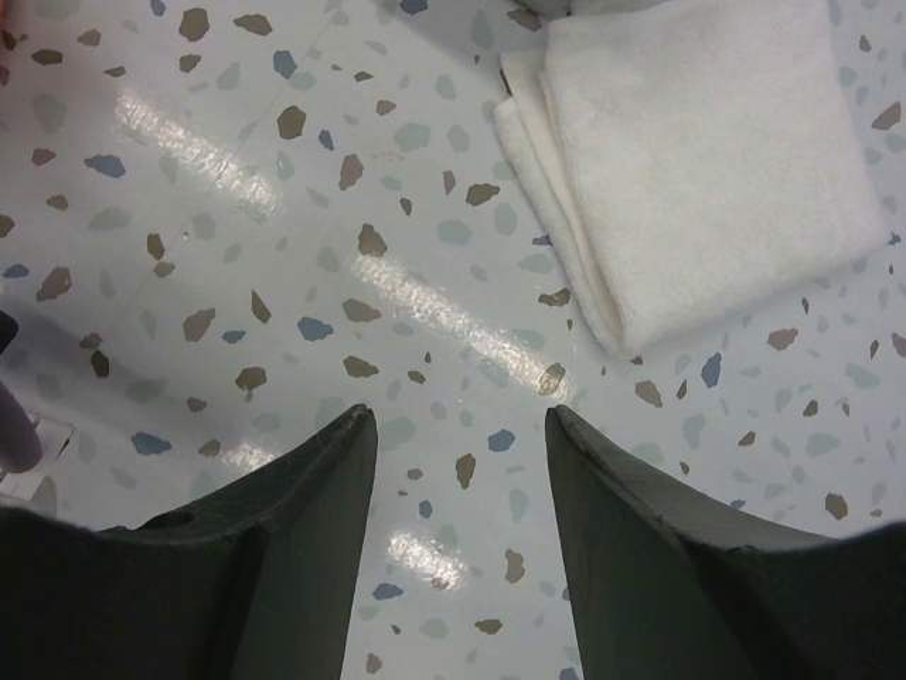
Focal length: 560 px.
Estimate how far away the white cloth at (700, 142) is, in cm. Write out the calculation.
Real size ≈ 18.9 cm
Edge pixels: (538, 212), (837, 85)
Size in the image = √((837 − 538)² + (212 − 85)²) = 325 px
Depth = focal length × real size / size in the image = 560 × 18.9 / 325 = 32.6 cm
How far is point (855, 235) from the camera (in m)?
0.314
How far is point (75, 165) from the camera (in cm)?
28.4
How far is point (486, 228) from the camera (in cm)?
31.9
